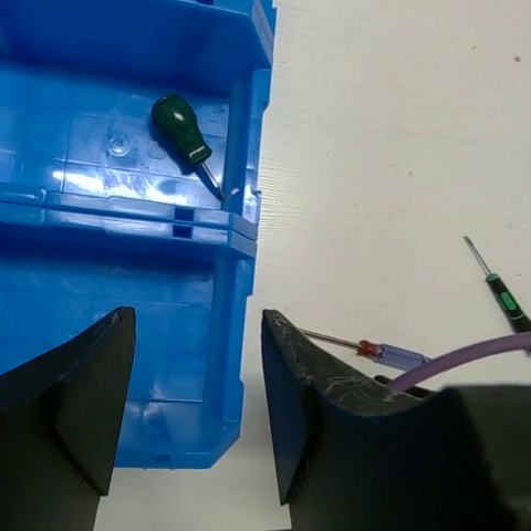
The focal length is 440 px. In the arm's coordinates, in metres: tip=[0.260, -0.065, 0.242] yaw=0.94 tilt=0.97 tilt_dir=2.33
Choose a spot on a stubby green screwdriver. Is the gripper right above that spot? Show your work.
Stubby green screwdriver: pixel (174, 118)
Where the gripper would land: (142, 306)
Offset right in the image ~ 0.022 m
Offset up in the image ~ 0.153 m
Image right, in the arm's axes = (cos(yaw), sin(yaw)) = (cos(0.94), sin(0.94)) = (0.590, 0.808)
Image up, in the arm's axes = (-sin(yaw), cos(yaw)) = (-0.808, 0.590)
Move = offset right * image right + offset up * image up = 0.022 * (0.590, 0.808) + 0.153 * (-0.808, 0.590) = (-0.111, 0.108) m
Goal = tip + move = (0.260, -0.065) + (-0.111, 0.108) = (0.149, 0.043) m
Distance to move = sqrt((-0.111)**2 + 0.108**2) = 0.155 m
Lined up (within 0.02 m)? 0.155 >= 0.02, so no
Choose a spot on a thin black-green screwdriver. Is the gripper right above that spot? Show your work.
Thin black-green screwdriver: pixel (521, 323)
Where the gripper would land: (142, 306)
Offset right in the image ~ 0.385 m
Offset up in the image ~ -0.020 m
Image right, in the arm's axes = (cos(yaw), sin(yaw)) = (cos(0.94), sin(0.94)) = (0.590, 0.808)
Image up, in the arm's axes = (-sin(yaw), cos(yaw)) = (-0.808, 0.590)
Move = offset right * image right + offset up * image up = 0.385 * (0.590, 0.808) + (-0.020) * (-0.808, 0.590) = (0.243, 0.299) m
Goal = tip + move = (0.260, -0.065) + (0.243, 0.299) = (0.503, 0.234) m
Distance to move = sqrt(0.243**2 + 0.299**2) = 0.385 m
Lined up (within 0.02 m)? 0.385 >= 0.02, so no
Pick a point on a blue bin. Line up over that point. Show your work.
Blue bin: pixel (37, 210)
Where the gripper would land: (142, 306)
Offset right in the image ~ -0.071 m
Offset up in the image ~ 0.058 m
Image right, in the arm's axes = (cos(yaw), sin(yaw)) = (cos(0.94), sin(0.94)) = (0.590, 0.808)
Image up, in the arm's axes = (-sin(yaw), cos(yaw)) = (-0.808, 0.590)
Move = offset right * image right + offset up * image up = -0.071 * (0.590, 0.808) + 0.058 * (-0.808, 0.590) = (-0.089, -0.023) m
Goal = tip + move = (0.260, -0.065) + (-0.089, -0.023) = (0.171, -0.088) m
Distance to move = sqrt((-0.089)**2 + (-0.023)**2) = 0.092 m
Already lined up (within 0.02 m)? 0.092 >= 0.02, so no
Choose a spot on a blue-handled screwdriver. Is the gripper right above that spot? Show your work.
Blue-handled screwdriver: pixel (386, 354)
Where the gripper would land: (142, 306)
Offset right in the image ~ 0.232 m
Offset up in the image ~ -0.048 m
Image right, in the arm's axes = (cos(yaw), sin(yaw)) = (cos(0.94), sin(0.94)) = (0.590, 0.808)
Image up, in the arm's axes = (-sin(yaw), cos(yaw)) = (-0.808, 0.590)
Move = offset right * image right + offset up * image up = 0.232 * (0.590, 0.808) + (-0.048) * (-0.808, 0.590) = (0.176, 0.159) m
Goal = tip + move = (0.260, -0.065) + (0.176, 0.159) = (0.436, 0.094) m
Distance to move = sqrt(0.176**2 + 0.159**2) = 0.237 m
Lined up (within 0.02 m)? 0.237 >= 0.02, so no
